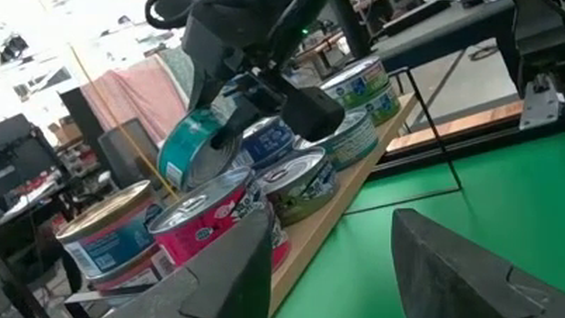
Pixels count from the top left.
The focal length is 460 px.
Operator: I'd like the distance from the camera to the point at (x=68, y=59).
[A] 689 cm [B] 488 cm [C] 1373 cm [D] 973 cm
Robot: B
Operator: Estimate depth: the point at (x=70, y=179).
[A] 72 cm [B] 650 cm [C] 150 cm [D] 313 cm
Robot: D
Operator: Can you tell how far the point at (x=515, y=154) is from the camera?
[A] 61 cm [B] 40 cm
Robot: A
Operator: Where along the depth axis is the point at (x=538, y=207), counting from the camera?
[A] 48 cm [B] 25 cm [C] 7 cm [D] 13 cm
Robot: A
